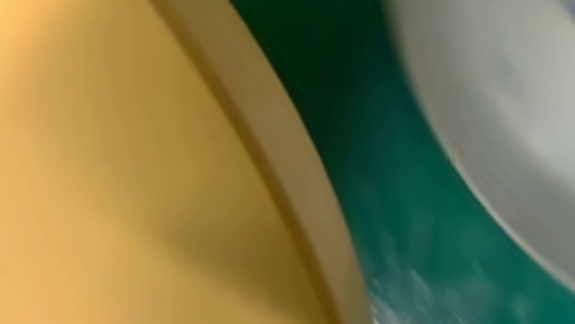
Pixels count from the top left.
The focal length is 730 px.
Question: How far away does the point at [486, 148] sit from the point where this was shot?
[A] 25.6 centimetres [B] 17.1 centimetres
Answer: [B]

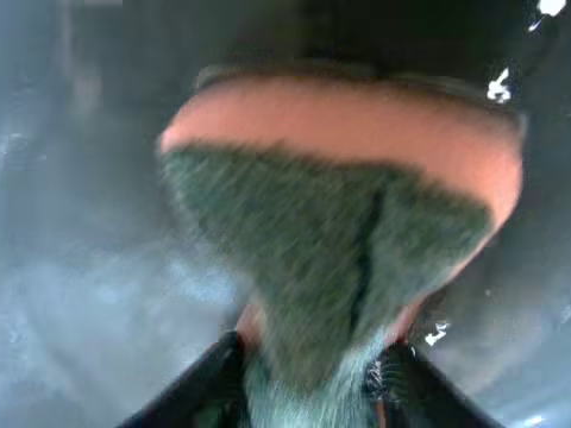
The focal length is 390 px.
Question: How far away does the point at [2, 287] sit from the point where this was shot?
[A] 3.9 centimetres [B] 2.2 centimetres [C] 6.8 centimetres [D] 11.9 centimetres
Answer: [D]

